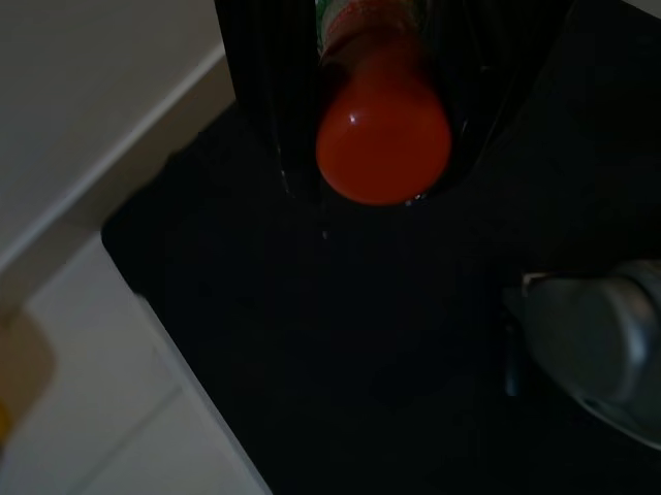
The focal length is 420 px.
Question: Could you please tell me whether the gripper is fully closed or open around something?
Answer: The gripper is partly open, with its jaws on either side of an object.

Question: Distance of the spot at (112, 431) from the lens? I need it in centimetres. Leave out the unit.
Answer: 38.0

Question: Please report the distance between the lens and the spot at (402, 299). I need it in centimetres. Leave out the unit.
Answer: 33.4

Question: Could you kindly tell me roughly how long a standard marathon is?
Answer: About 42 kilometres

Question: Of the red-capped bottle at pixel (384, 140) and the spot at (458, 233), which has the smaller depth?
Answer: red-capped bottle at pixel (384, 140)

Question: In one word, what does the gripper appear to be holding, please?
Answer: Bottle

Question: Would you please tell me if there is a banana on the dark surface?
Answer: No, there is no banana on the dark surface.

